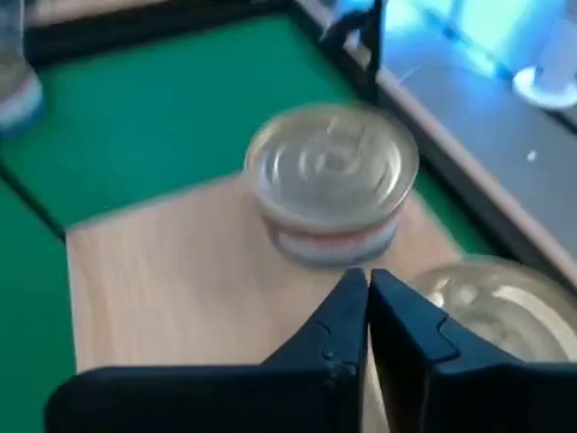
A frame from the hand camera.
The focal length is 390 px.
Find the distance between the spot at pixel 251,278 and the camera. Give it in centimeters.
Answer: approximately 23 cm
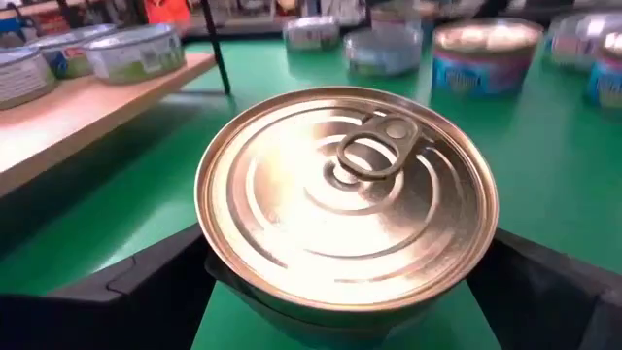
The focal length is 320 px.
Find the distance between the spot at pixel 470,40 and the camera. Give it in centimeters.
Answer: approximately 26 cm
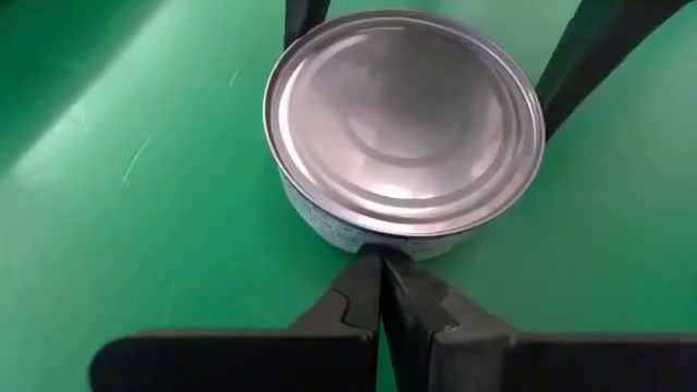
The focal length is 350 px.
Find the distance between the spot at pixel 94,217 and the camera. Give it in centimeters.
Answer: approximately 12 cm
